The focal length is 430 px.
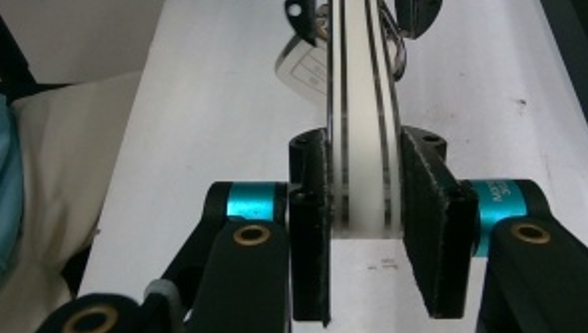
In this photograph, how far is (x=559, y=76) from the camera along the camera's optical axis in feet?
0.942

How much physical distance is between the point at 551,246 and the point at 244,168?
21.3 cm

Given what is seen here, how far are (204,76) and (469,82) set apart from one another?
0.598ft

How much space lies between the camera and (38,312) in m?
0.384

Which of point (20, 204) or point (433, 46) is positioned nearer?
point (433, 46)

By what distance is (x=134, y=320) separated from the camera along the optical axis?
56 mm

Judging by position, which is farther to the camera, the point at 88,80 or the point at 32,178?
the point at 88,80

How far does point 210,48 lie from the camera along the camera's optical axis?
1.024ft

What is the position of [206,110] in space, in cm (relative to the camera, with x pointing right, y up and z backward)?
(-5.7, 3.7, -28.6)

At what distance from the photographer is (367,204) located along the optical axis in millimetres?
84

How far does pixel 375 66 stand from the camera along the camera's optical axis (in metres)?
0.100

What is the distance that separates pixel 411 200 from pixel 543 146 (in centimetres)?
22.3

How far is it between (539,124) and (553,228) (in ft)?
0.781

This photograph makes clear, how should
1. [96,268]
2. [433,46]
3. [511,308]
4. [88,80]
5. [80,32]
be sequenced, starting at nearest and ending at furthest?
1. [511,308]
2. [96,268]
3. [433,46]
4. [88,80]
5. [80,32]

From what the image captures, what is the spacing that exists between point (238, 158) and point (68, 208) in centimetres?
25.9

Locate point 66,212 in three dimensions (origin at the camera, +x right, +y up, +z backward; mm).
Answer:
(-223, -45, -439)

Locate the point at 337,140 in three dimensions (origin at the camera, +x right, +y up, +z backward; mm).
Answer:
(9, 6, -91)

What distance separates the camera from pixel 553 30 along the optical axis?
30.7 cm

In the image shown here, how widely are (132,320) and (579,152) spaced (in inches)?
11.19

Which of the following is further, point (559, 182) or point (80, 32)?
point (80, 32)

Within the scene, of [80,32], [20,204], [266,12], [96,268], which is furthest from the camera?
[80,32]

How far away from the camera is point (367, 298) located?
223 mm

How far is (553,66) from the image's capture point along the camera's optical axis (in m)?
0.292
